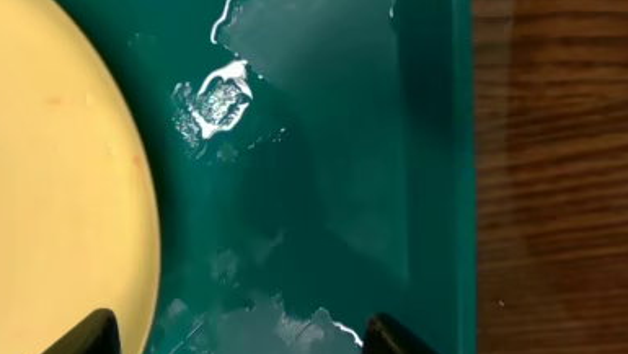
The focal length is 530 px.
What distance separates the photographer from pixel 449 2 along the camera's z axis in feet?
0.472

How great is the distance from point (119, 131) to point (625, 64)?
0.475ft

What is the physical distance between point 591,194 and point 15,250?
178 mm

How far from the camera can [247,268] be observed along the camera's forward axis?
0.168 metres

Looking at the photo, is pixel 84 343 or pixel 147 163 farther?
pixel 147 163

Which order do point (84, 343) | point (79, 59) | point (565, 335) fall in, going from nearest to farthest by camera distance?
point (84, 343), point (79, 59), point (565, 335)

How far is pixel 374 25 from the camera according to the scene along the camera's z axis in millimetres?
152

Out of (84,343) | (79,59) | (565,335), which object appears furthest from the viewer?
(565,335)

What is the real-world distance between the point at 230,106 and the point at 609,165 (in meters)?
0.109

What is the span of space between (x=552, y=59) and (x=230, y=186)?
0.099 m

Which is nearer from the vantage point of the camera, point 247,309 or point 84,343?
point 84,343

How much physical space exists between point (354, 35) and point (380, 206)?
0.167ft

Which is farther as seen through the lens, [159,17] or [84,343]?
[159,17]

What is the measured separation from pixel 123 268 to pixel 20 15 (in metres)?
0.085

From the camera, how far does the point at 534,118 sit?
159 mm

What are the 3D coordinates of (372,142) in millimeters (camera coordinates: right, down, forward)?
(17, -10, 159)

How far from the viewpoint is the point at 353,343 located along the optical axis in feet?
0.566

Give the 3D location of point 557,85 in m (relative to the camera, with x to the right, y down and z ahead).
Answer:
(0.067, -0.026, 0.157)

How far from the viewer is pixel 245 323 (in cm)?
17.2

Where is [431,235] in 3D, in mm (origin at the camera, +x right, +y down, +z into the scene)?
(33, 17, 160)

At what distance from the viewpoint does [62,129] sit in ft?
0.514

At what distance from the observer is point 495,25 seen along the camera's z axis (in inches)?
6.06

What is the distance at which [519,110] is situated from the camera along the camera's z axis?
6.25 inches
